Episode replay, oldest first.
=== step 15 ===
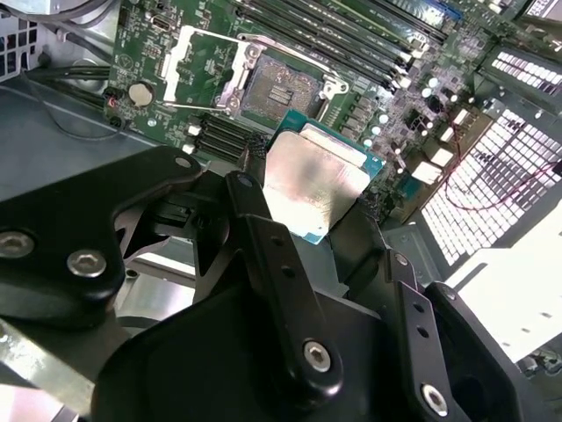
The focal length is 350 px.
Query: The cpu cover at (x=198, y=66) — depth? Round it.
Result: 12 in.
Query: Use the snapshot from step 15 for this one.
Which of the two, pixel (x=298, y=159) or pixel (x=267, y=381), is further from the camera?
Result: Pixel (x=298, y=159).
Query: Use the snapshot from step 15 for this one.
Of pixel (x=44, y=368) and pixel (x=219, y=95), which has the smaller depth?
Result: Pixel (x=44, y=368).
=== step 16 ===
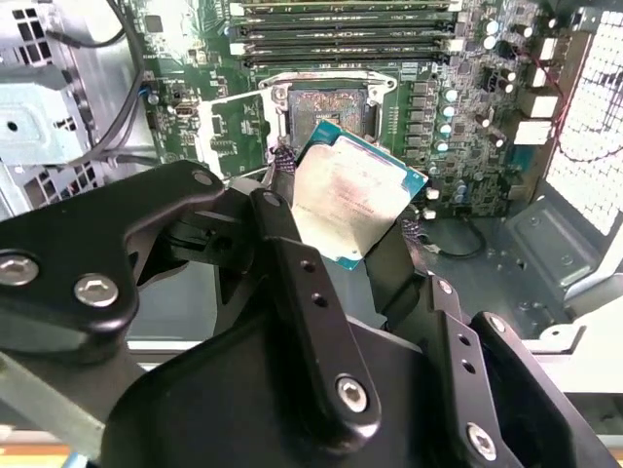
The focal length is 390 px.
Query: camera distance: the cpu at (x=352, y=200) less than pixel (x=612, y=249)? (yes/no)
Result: Yes.
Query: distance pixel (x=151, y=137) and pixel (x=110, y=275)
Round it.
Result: 12 in.
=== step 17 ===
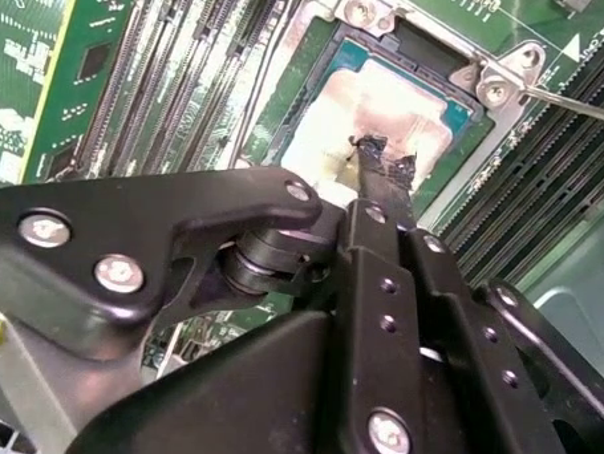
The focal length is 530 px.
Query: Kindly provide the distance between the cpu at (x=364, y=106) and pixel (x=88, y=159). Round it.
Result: 4 in.
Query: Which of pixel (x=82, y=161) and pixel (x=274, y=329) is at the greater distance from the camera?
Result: Pixel (x=82, y=161).
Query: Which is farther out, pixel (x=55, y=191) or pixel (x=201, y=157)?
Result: Pixel (x=201, y=157).
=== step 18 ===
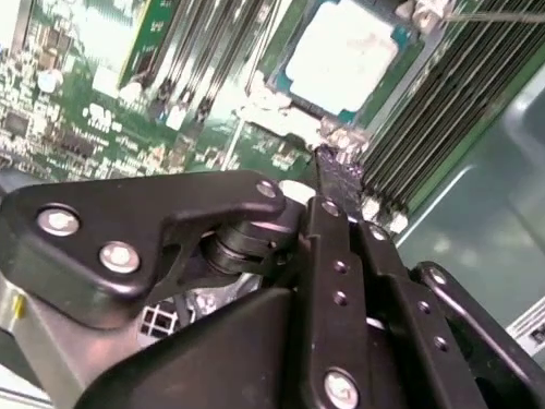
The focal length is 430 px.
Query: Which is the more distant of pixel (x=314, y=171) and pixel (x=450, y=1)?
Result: Pixel (x=450, y=1).
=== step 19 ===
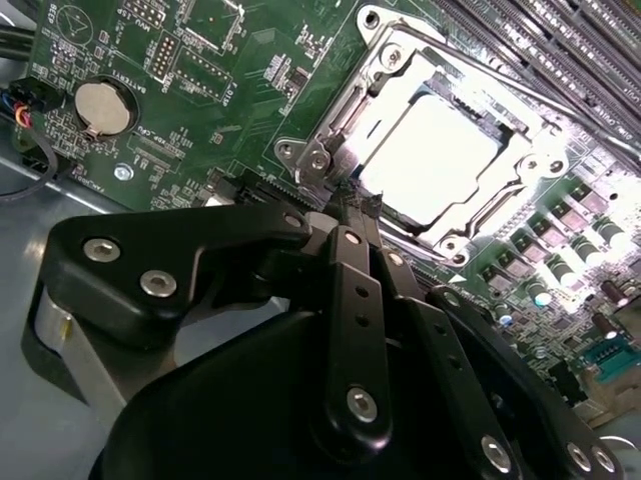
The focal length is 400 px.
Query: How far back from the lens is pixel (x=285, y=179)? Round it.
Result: 7 in.
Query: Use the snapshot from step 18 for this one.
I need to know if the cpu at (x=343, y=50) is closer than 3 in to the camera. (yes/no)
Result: No.
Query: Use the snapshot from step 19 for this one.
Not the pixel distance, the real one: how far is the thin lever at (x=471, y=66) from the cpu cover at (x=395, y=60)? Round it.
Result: 1 in.
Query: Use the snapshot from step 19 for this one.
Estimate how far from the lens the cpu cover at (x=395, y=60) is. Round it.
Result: 5 in.
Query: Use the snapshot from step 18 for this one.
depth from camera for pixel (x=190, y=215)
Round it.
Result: 4 in.
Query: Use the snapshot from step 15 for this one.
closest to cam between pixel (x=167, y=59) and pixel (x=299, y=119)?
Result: Pixel (x=299, y=119).
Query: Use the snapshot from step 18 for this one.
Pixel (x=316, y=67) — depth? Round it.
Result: 8 in.
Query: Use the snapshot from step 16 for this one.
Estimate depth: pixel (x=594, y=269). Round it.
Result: 9 in.
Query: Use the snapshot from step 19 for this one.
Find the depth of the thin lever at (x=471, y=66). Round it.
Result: 5 in.
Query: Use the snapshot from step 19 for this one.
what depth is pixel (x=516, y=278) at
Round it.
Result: 7 in.
